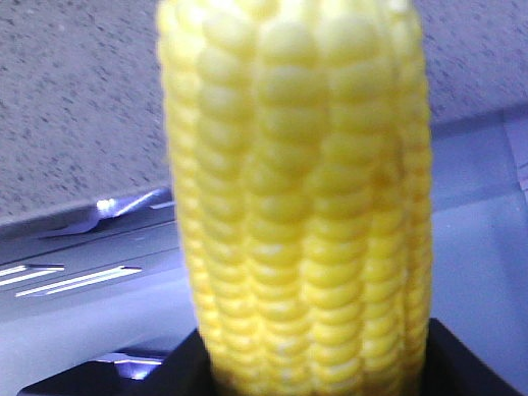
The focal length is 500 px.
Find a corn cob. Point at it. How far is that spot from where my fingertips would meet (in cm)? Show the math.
Where the fingertips would meet: pixel (324, 353), depth ≈ 12.0 cm
Corn cob: pixel (305, 204), depth ≈ 7.6 cm
Forward = object depth − fingertip depth = 7.6 − 12.0 = -4.4 cm
Right of the fingertips ≈ -0.3 cm
Down from the fingertips ≈ -3.4 cm
Distance = √(forward² + right² + down²) = √((-4.4)² + (-0.3)² + (-3.4)²) = 5.6 cm
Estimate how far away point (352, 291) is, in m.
0.082
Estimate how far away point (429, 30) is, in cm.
26.8
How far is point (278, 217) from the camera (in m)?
0.076
